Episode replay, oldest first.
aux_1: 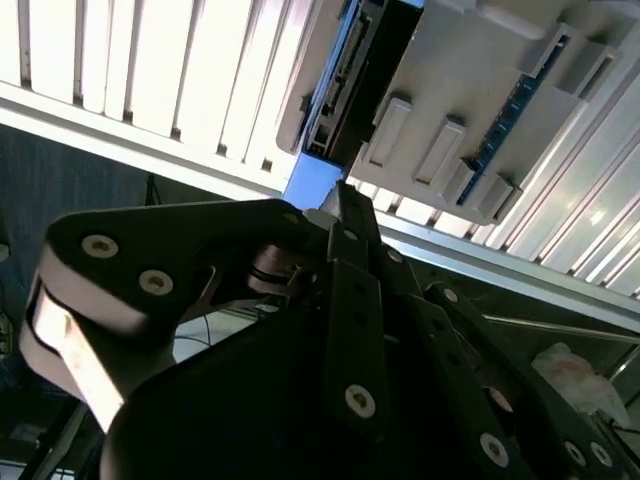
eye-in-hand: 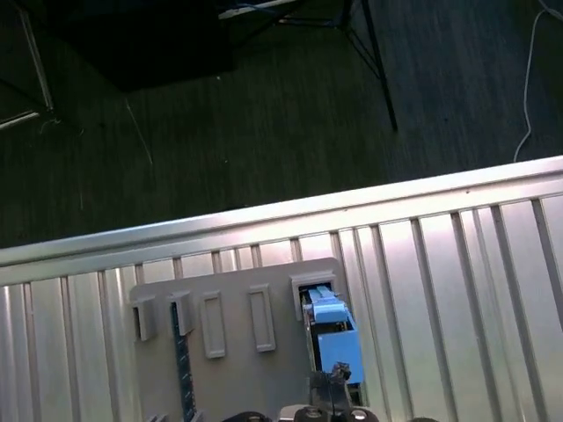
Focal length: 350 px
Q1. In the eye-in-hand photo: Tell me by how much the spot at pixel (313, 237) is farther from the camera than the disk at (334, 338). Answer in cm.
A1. 15 centimeters.

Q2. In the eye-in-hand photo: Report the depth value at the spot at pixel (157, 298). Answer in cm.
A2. 33 centimeters.

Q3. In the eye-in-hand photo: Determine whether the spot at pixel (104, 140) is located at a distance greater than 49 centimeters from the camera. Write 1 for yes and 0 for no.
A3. 1

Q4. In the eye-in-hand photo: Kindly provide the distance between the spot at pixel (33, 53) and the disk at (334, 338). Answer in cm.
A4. 145 centimeters.

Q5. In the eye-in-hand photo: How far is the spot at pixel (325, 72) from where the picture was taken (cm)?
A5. 116 centimeters.

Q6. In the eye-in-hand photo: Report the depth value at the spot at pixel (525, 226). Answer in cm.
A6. 34 centimeters.

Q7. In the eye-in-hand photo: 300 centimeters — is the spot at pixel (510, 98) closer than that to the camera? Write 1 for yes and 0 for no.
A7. 1

